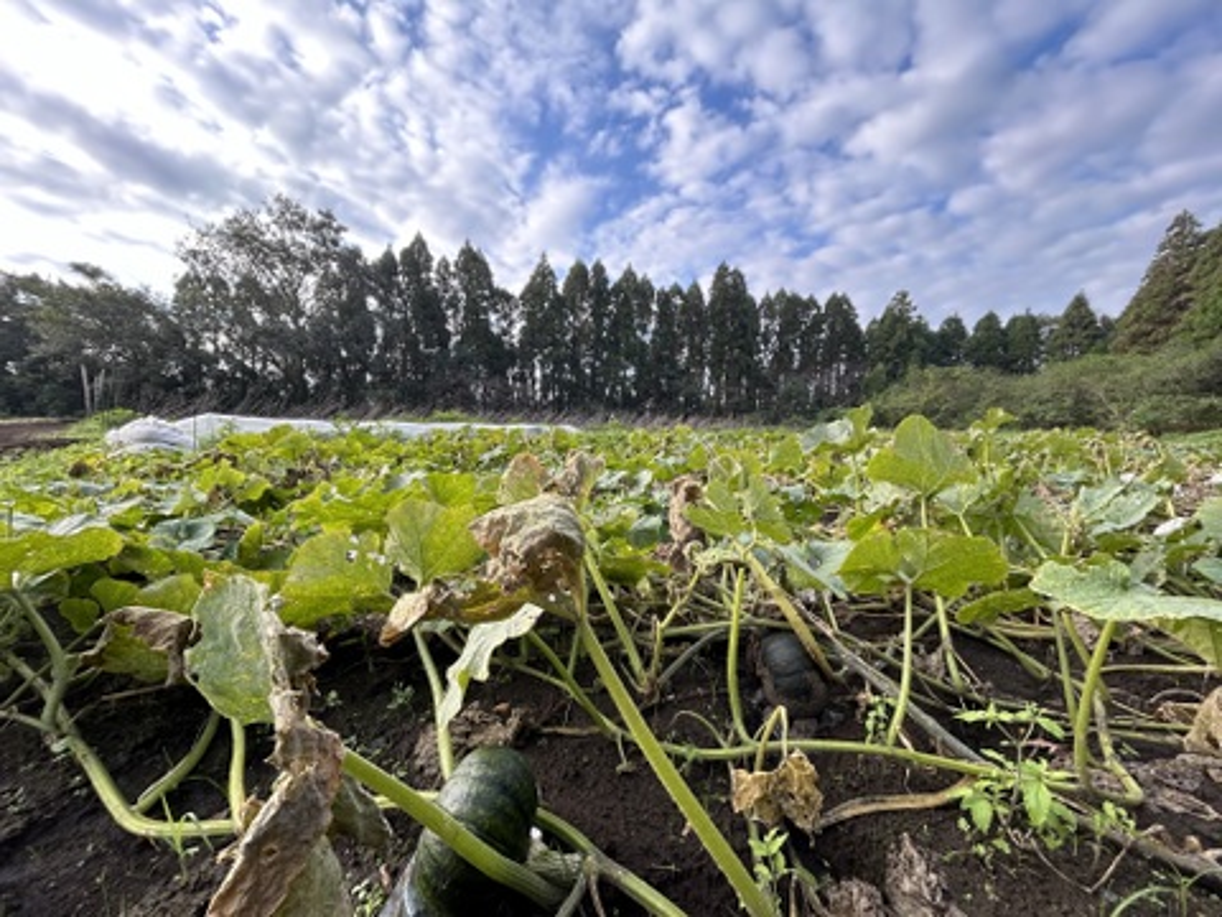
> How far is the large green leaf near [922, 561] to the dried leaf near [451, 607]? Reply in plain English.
The distance of the large green leaf near [922, 561] from the dried leaf near [451, 607] is about 0.618 m.
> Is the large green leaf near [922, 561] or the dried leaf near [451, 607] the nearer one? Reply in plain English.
Comparing the large green leaf near [922, 561] with the dried leaf near [451, 607], the nearer to the camera is the dried leaf.
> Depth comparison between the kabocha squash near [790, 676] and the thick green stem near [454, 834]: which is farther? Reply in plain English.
As for the kabocha squash near [790, 676] and the thick green stem near [454, 834], the farther away is the kabocha squash.
